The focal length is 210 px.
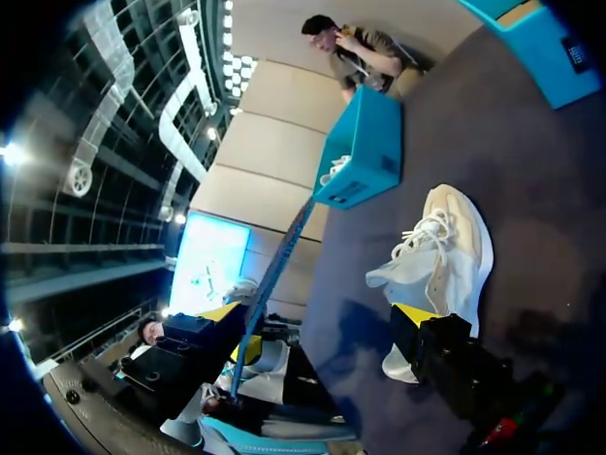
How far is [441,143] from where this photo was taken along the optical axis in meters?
0.323

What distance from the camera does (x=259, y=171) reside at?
228.5 cm

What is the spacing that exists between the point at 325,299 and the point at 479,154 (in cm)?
69.9

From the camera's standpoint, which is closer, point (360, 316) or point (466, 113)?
point (466, 113)

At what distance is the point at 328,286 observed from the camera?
0.760 metres

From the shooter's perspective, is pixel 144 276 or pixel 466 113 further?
pixel 144 276

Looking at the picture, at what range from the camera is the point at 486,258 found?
179mm

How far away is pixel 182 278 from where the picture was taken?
1665 mm

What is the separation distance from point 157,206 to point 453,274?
6272 millimetres

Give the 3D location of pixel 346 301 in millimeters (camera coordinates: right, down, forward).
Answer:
(130, 224, 582)

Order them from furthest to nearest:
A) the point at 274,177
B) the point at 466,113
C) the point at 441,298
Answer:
the point at 274,177 > the point at 466,113 > the point at 441,298

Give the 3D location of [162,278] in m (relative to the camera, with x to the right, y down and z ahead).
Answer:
(-4.368, 1.537, 5.078)

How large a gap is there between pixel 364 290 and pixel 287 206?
1776 millimetres

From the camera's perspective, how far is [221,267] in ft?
5.842

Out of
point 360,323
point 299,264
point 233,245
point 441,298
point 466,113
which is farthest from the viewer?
point 299,264

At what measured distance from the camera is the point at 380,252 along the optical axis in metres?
0.477

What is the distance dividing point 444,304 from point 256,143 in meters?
2.528

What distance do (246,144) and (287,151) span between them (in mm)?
516

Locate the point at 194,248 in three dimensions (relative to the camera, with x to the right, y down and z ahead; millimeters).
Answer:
(-1030, 195, 1734)

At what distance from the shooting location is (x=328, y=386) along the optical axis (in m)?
0.503

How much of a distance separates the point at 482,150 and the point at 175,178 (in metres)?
6.114

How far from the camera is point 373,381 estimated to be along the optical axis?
33.0 centimetres

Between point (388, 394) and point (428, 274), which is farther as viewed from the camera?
point (388, 394)
